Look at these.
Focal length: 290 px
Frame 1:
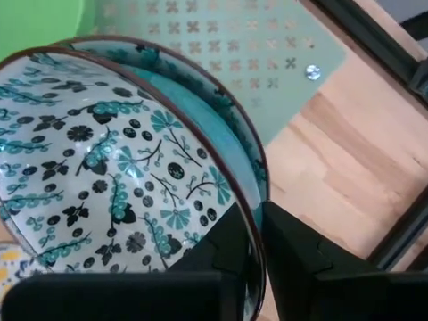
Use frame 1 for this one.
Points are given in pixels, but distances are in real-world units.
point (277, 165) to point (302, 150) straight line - 3 cm
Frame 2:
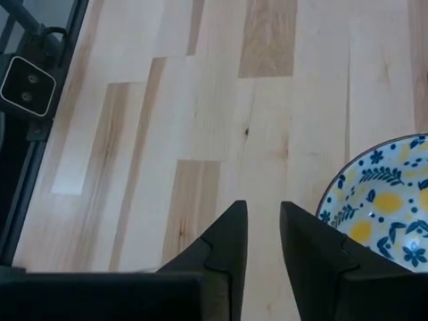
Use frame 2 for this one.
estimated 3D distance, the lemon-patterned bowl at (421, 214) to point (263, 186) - 10 cm
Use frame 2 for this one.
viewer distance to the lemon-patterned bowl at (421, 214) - 17 cm
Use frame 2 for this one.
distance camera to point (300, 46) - 24 cm
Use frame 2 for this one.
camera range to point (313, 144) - 21 cm
